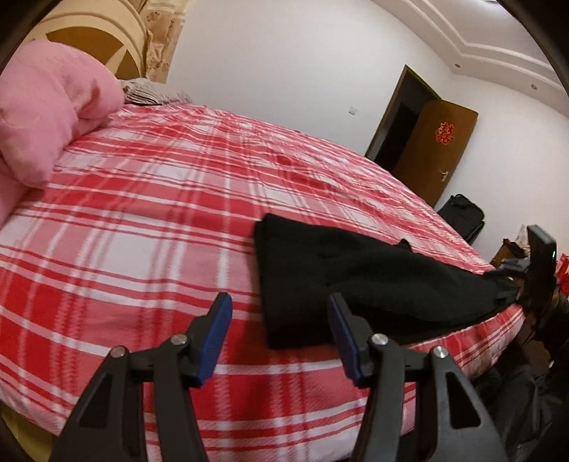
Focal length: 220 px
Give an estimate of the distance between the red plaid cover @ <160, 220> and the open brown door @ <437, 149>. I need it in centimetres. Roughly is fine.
~327cm
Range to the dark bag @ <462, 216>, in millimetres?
~1842mm
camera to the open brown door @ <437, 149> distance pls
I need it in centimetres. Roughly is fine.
~217cm
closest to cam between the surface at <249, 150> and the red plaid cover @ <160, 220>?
the red plaid cover @ <160, 220>
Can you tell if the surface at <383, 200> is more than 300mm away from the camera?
yes
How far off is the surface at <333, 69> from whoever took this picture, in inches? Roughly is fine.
~69in
